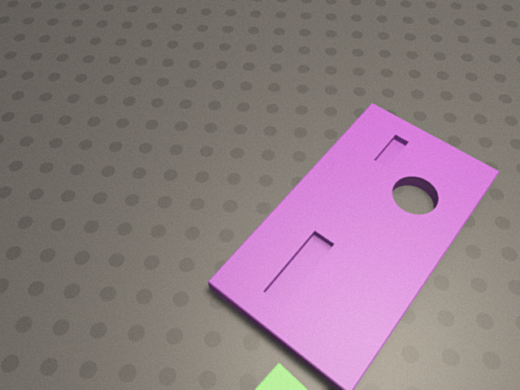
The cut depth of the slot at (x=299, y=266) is 5 mm.
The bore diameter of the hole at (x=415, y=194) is 24 mm.
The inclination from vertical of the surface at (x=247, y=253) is 90 deg.
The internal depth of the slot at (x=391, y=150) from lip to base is 4 mm.
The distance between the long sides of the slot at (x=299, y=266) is 12 mm.
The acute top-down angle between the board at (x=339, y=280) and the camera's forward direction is 40 deg.
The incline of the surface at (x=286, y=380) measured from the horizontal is 0 deg.
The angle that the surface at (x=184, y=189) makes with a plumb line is 90 deg.
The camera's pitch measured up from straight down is 33 deg.
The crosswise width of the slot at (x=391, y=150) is 9 mm.
